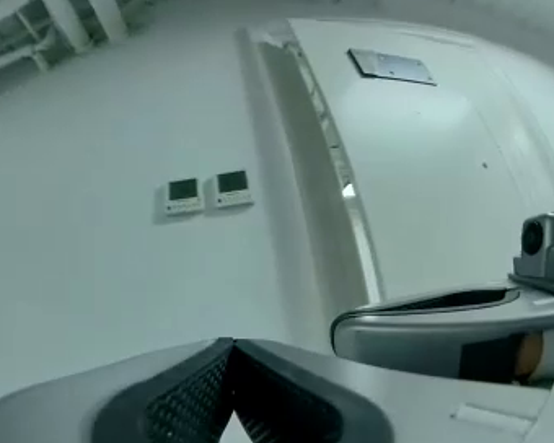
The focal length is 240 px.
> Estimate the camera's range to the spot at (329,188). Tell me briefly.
Its depth is about 54.2 cm.
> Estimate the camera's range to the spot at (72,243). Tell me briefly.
Its depth is about 43.3 cm.
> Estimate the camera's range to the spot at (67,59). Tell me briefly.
Its depth is about 62.1 cm.
